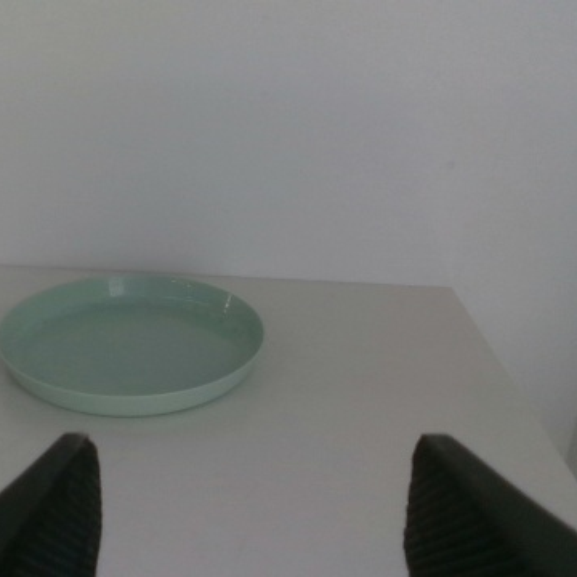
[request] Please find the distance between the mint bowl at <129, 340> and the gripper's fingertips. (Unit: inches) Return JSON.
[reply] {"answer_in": 16.7}
